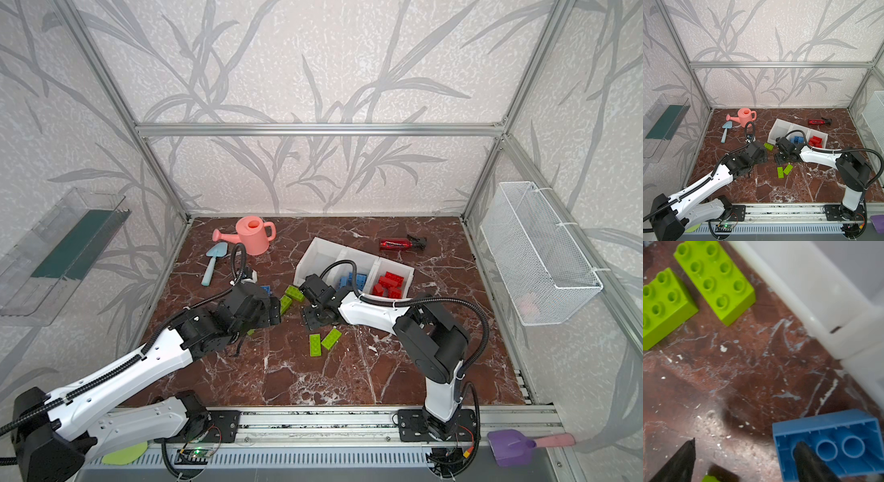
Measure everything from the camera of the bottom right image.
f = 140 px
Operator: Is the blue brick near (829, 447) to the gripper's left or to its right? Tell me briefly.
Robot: With respect to the fingers, the blue brick near (829, 447) is located on the right.
